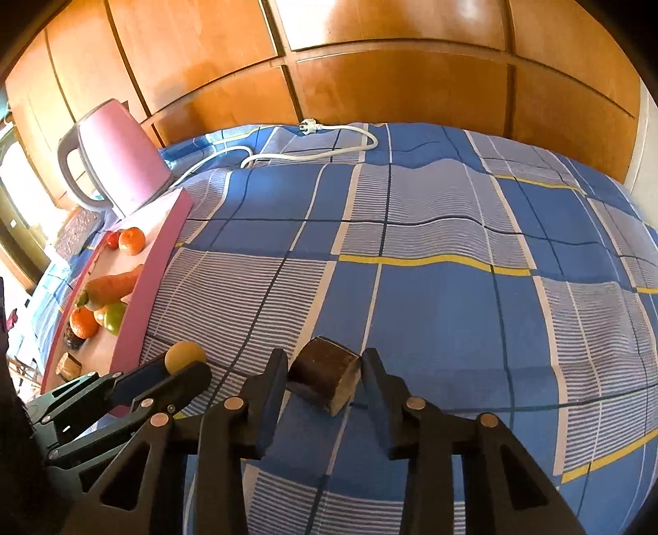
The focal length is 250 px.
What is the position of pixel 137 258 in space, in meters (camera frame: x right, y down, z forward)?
(-0.244, -0.038, 0.267)

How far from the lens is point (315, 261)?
0.666 ft

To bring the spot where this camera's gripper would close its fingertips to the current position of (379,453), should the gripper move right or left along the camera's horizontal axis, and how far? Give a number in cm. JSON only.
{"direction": "right", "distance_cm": 2.7}

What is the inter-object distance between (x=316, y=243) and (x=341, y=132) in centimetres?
24.1

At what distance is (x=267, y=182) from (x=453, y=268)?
230mm

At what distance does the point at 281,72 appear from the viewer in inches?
12.75

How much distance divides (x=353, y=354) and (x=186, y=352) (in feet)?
0.33

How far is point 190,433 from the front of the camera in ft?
0.21

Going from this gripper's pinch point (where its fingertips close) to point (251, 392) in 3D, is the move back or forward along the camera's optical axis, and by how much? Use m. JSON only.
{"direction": "back", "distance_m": 0.045}

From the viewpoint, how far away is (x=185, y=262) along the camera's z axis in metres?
0.23

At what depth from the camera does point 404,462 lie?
3.95 inches

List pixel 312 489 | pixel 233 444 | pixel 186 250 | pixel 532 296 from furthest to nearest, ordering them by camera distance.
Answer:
pixel 186 250, pixel 532 296, pixel 312 489, pixel 233 444

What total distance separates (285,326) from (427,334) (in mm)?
92

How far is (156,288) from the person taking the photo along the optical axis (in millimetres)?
213

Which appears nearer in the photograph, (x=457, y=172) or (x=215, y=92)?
(x=457, y=172)

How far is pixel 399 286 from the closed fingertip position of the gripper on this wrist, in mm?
76

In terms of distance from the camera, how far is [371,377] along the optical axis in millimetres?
98

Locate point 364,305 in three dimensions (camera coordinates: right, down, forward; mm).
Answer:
(27, 13, 167)

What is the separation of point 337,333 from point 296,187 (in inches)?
7.31

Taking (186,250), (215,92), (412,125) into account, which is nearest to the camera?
(186,250)

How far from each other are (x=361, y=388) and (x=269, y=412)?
68 millimetres

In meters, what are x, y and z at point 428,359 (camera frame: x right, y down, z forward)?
(0.061, 0.042, 0.134)

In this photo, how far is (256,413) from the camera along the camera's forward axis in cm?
7.3

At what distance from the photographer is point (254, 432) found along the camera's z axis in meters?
0.07

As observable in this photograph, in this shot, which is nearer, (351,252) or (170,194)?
(351,252)

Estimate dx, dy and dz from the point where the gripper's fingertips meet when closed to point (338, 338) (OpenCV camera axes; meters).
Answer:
(0.008, -0.005, 0.026)

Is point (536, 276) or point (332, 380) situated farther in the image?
point (536, 276)
